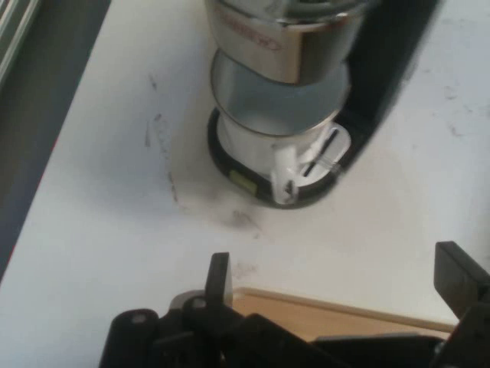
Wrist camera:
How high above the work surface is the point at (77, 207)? Its height is 0.0 cm.
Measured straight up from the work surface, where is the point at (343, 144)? Its height is 2.5 cm.
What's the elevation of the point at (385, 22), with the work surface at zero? It's 13.0 cm up.
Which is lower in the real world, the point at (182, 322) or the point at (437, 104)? The point at (437, 104) is lower.
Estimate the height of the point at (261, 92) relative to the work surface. It's 1.8 cm up.
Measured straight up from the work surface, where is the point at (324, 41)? It's 18.6 cm up.
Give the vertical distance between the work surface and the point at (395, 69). It's 9.2 cm up.
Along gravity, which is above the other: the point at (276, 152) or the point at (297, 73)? It's the point at (297, 73).
